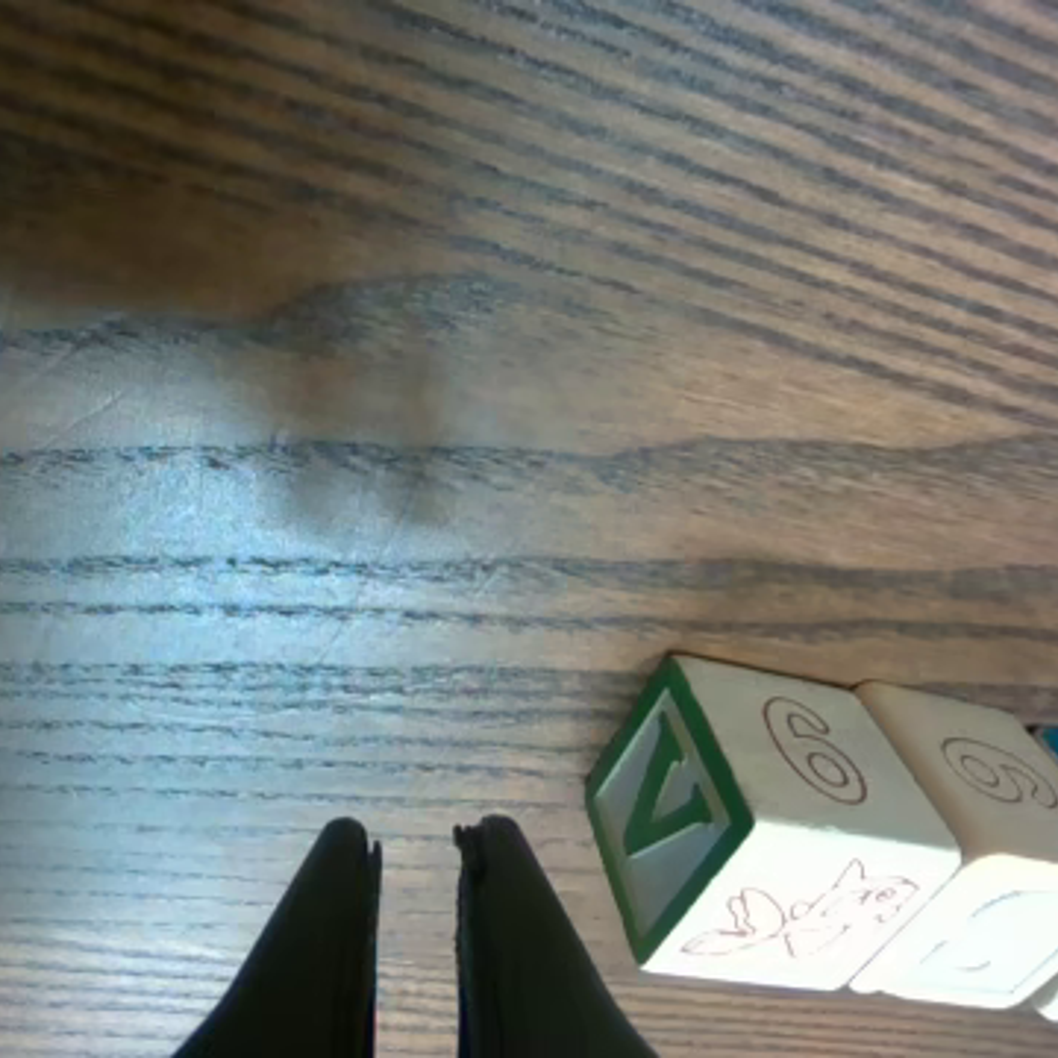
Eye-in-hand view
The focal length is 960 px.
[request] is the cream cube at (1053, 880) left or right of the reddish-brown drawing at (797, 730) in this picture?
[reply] right
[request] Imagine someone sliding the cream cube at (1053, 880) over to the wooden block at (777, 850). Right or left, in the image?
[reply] left
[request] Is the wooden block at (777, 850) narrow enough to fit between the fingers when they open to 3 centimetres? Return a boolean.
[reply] false
